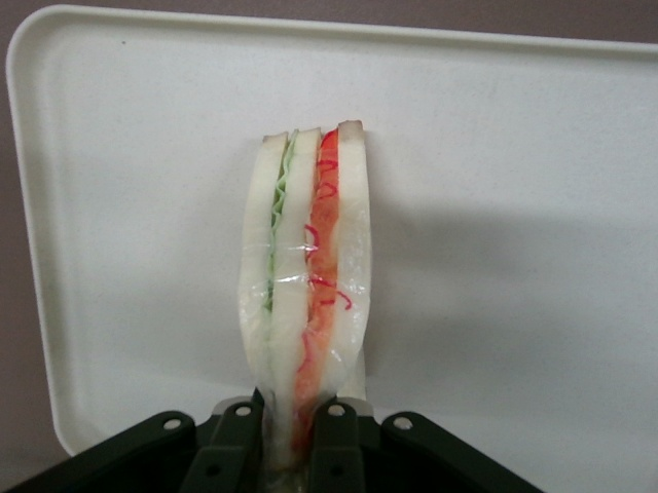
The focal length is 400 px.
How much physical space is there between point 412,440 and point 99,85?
0.705 feet

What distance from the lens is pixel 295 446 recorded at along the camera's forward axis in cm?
11.7

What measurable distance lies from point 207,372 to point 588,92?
0.247m

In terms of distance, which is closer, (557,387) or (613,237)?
(613,237)

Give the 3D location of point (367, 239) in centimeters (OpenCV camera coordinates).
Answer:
(1.3, -0.4, 14.1)

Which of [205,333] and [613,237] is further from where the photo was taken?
[205,333]

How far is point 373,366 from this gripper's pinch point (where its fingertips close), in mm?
74

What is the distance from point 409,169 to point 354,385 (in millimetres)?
109

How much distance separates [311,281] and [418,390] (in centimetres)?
13.1

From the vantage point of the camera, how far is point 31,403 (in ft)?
0.850

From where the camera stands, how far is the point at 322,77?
0.190 meters

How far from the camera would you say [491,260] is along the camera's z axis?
205mm

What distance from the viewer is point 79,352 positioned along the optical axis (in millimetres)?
242

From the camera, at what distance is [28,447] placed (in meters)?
0.269

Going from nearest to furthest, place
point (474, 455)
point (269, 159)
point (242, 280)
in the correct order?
point (474, 455)
point (242, 280)
point (269, 159)

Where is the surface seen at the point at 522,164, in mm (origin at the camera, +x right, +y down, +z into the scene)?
(92, -42, 192)

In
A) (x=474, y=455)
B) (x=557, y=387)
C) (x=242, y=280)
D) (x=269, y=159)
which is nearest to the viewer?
(x=474, y=455)

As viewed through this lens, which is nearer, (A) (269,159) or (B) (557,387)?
(A) (269,159)

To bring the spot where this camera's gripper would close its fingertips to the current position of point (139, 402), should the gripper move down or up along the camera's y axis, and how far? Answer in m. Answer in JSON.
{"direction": "down", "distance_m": 0.042}

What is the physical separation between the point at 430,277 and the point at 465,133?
2.93 inches

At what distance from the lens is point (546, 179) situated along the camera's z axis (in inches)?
7.57

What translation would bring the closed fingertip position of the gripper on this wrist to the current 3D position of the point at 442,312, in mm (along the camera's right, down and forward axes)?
(72, -20, 52)

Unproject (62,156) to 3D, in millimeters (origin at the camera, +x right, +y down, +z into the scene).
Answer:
(-143, -51, 210)

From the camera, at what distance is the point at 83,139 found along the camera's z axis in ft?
0.681

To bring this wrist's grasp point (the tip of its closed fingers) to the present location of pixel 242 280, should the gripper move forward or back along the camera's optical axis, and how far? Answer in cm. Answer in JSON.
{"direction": "back", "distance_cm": 2.3}

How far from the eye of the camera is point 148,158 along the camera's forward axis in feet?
0.681

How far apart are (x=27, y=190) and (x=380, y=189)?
185 mm
